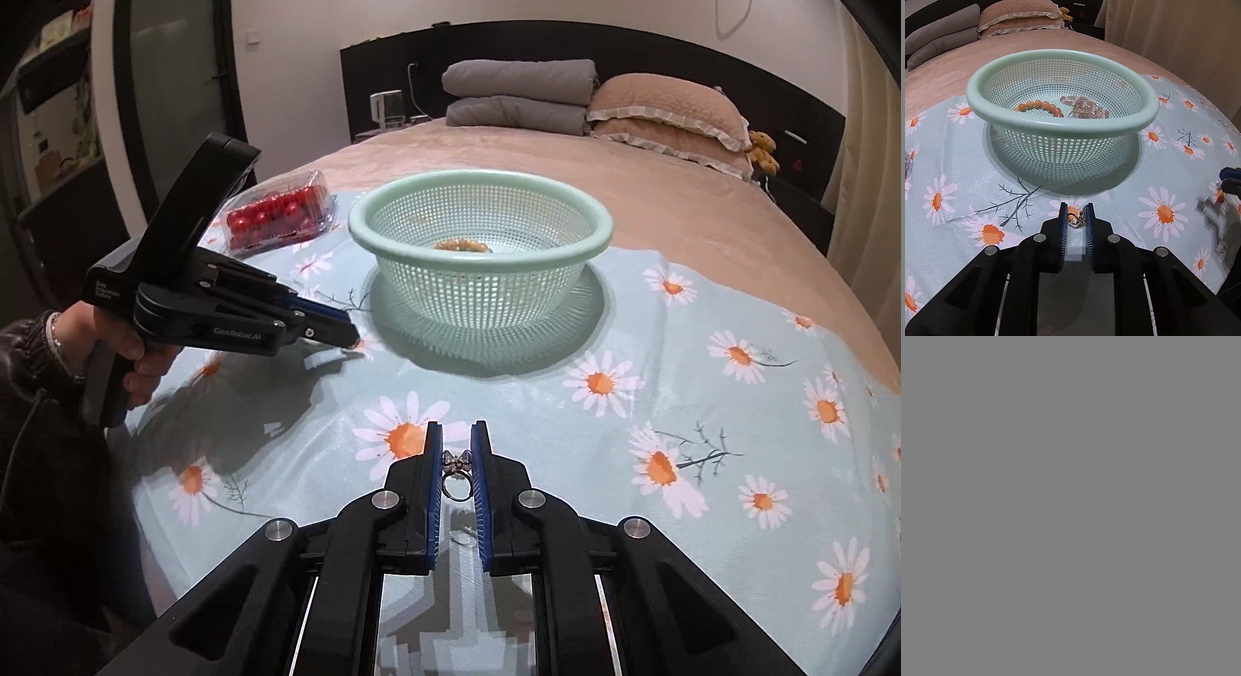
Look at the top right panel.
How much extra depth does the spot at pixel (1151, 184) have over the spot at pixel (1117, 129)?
The spot at pixel (1151, 184) is farther by 0.074 metres.

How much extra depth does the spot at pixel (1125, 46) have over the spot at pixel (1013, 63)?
The spot at pixel (1125, 46) is farther by 0.943 metres.

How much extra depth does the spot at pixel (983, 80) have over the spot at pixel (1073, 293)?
The spot at pixel (983, 80) is farther by 0.036 metres.

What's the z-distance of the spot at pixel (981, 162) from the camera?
It's roughly 0.156 metres from the lens.

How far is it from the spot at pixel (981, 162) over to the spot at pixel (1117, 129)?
0.144 metres

